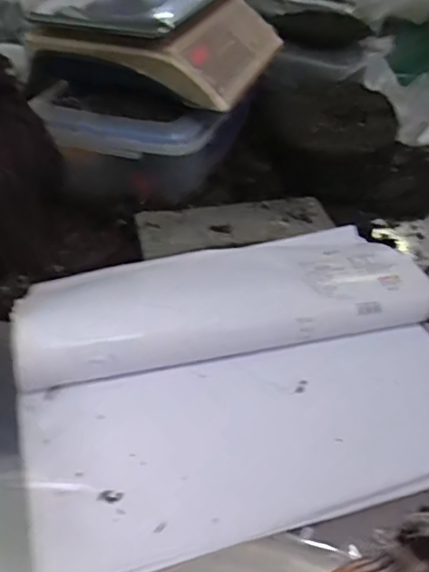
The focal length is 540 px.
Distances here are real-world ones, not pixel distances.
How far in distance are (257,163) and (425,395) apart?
0.502 m

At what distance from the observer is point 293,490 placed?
1.777ft

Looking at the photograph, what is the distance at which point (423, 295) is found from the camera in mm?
734

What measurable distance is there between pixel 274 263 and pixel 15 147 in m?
0.409

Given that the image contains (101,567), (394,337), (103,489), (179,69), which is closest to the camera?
(101,567)

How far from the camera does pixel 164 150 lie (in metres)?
0.800

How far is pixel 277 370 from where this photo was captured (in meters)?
0.627

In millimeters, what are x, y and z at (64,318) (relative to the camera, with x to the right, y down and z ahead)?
(-167, 36, 599)

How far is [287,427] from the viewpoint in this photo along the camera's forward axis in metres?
0.586

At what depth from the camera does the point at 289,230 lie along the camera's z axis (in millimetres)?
832

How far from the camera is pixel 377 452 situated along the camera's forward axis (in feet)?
1.880

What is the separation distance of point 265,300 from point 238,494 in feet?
0.777

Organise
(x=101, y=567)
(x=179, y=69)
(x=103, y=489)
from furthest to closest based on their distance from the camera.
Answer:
(x=179, y=69)
(x=103, y=489)
(x=101, y=567)

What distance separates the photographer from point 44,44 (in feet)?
2.687

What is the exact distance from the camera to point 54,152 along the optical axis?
0.835 m

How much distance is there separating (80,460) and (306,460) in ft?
0.765

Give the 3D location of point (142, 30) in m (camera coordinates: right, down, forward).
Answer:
(-0.102, -0.363, 0.783)

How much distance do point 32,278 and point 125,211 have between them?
17.8cm

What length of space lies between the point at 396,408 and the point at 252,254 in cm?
26.6

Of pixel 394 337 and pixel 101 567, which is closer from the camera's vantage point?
pixel 101 567

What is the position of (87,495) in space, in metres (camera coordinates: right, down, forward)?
(-0.121, 0.200, 0.509)

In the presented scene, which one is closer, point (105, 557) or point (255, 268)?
point (105, 557)

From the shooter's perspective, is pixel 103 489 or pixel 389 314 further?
pixel 389 314
